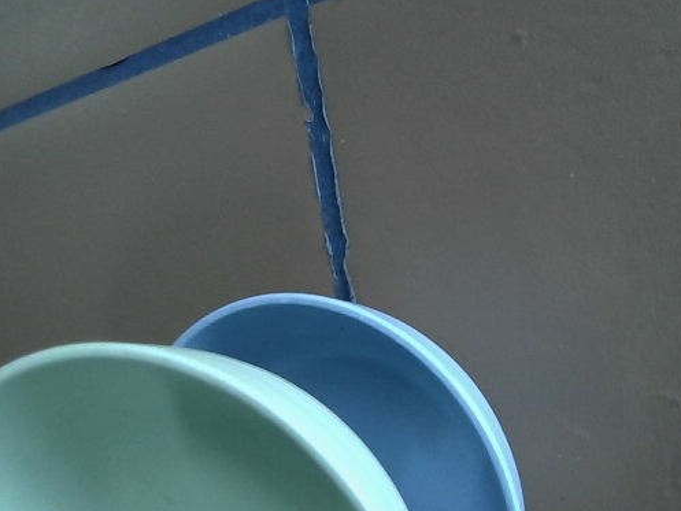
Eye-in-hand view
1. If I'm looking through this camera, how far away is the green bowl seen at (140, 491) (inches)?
About 7.4 in.
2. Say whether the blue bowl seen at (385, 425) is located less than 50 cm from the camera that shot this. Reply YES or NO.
YES
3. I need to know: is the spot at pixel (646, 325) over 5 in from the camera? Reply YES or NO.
YES
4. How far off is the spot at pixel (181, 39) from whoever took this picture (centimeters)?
About 27.7 cm.
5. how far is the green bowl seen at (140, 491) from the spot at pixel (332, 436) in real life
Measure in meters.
That's roughly 0.063 m.
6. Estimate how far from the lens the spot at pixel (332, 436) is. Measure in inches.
Looks like 6.7 in.
